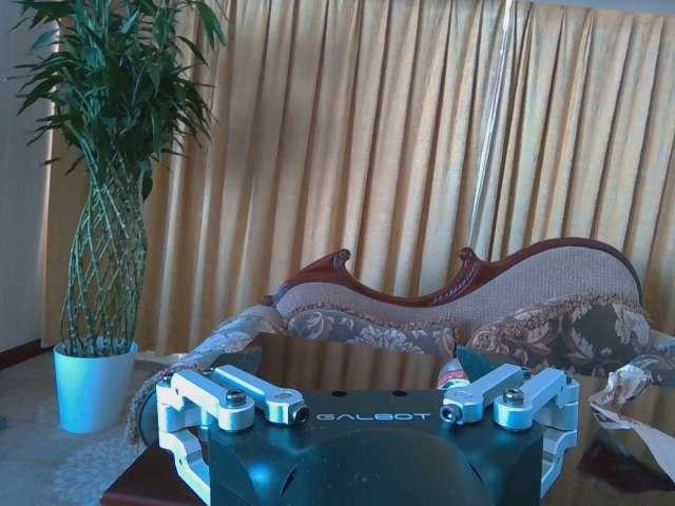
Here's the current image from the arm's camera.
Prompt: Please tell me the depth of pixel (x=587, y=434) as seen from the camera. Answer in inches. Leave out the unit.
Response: 19.2

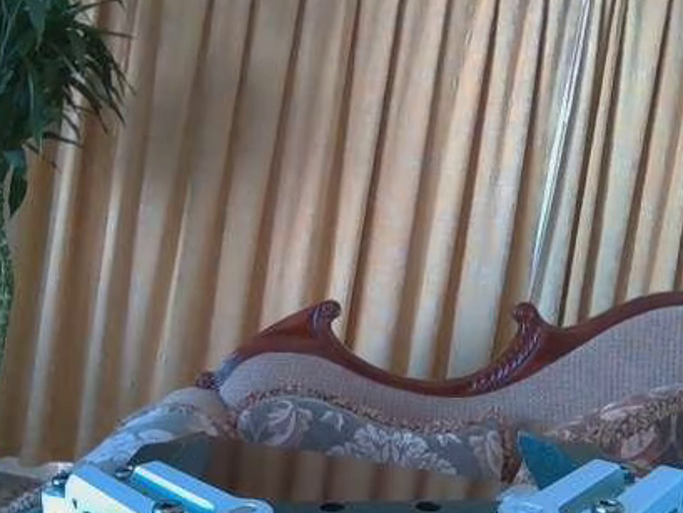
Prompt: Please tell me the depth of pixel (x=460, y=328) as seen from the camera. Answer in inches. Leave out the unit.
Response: 95.5

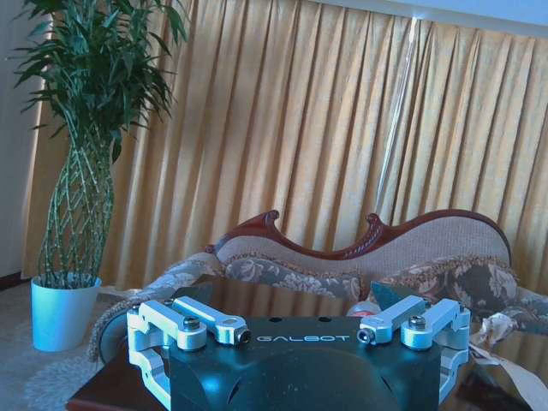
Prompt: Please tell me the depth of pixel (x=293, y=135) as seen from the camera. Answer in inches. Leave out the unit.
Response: 95.2

